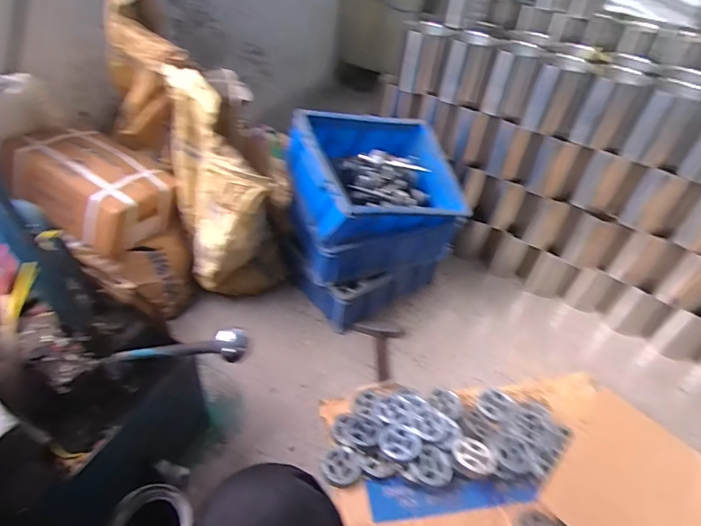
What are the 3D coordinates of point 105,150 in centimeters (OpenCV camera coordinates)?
(-66.2, -30.2, 116.3)

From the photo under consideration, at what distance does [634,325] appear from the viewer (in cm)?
136.8

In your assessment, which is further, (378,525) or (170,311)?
(170,311)

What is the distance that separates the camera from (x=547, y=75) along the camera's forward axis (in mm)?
1151

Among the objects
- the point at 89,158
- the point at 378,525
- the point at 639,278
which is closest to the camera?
the point at 378,525

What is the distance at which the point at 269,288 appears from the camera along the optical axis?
4.320 feet

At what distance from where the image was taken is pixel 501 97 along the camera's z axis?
126.2 centimetres

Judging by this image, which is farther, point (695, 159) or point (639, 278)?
point (639, 278)

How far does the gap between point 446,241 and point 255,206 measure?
22.36 inches

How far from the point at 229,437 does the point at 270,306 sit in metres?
0.397

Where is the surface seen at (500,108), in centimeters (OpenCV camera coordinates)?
(40.8, -42.7, 127.5)

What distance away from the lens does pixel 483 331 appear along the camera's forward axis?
4.440 ft

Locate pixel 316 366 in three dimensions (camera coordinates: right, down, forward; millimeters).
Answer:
(-92, 266, 1172)

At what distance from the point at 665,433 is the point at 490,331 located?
0.450 metres

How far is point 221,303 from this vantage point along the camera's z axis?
49.66 inches

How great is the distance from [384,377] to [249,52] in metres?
1.490

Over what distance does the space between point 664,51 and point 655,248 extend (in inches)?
20.31

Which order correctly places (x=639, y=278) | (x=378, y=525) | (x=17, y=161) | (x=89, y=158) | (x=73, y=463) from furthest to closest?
(x=639, y=278) → (x=89, y=158) → (x=17, y=161) → (x=378, y=525) → (x=73, y=463)

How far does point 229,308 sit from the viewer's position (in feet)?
4.136

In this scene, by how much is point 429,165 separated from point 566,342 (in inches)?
27.55

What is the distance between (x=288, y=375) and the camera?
1.147 metres

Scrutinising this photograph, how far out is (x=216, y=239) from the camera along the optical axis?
1.047m

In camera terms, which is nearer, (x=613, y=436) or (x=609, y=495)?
(x=609, y=495)
